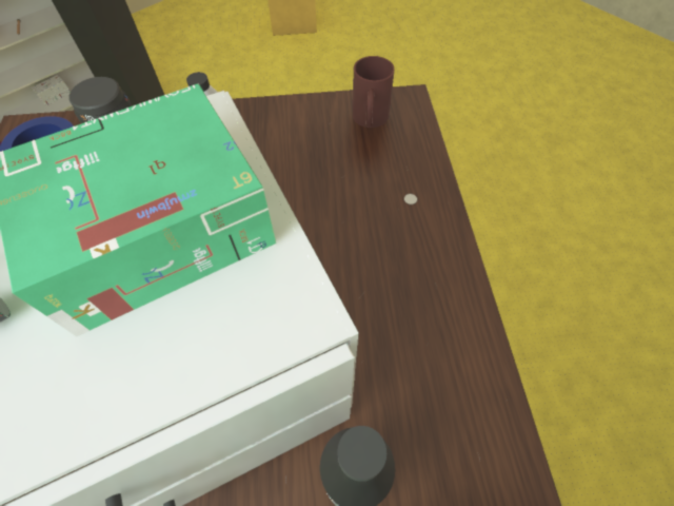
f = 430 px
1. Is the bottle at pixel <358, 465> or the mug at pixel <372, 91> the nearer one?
the bottle
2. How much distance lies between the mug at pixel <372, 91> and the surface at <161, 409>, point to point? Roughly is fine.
roughly 55 centimetres
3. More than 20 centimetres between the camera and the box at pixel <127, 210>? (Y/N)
Y
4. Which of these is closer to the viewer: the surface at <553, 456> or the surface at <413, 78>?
the surface at <553, 456>
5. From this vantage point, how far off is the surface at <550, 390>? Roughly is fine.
roughly 143 centimetres
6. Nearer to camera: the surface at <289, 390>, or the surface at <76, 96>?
the surface at <289, 390>
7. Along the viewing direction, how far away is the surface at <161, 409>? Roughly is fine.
roughly 27 centimetres
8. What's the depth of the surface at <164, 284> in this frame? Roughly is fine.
roughly 31 centimetres
